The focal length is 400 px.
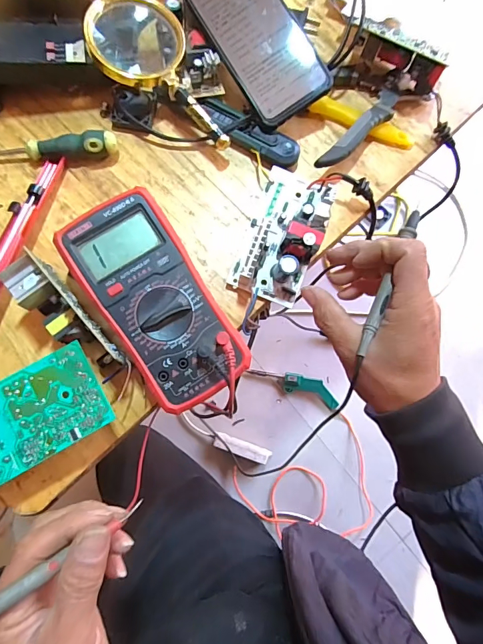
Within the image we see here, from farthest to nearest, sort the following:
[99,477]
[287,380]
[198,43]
[287,380], [99,477], [198,43]

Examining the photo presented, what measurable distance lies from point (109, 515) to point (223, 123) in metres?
0.359

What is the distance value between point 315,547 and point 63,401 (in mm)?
355

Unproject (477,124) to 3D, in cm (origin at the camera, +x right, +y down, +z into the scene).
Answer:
(59.4, -49.8, 100.4)

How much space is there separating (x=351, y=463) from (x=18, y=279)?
2.478 feet

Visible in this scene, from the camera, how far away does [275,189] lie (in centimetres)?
38.3

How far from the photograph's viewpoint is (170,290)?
1.093 feet

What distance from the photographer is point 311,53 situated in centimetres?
37.3

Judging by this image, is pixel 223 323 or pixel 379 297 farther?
pixel 223 323

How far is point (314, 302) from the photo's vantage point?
322 millimetres

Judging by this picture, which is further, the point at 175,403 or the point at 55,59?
the point at 55,59

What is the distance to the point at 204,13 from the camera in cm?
37.7

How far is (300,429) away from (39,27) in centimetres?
79.1

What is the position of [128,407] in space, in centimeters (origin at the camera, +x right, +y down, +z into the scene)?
(-10.1, 7.7, 35.6)

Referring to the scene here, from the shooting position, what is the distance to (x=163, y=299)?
33.3 centimetres

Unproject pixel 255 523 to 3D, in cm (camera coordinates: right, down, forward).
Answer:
(1.9, 27.8, 54.8)

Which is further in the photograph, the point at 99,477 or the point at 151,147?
the point at 99,477

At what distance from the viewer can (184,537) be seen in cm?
51.1

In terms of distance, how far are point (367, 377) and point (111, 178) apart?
0.305m

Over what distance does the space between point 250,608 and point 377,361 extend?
0.308 meters

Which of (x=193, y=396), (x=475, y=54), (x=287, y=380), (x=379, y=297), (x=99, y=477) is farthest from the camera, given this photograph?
(x=475, y=54)

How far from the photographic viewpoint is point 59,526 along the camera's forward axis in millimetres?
247

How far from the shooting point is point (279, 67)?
1.238 feet
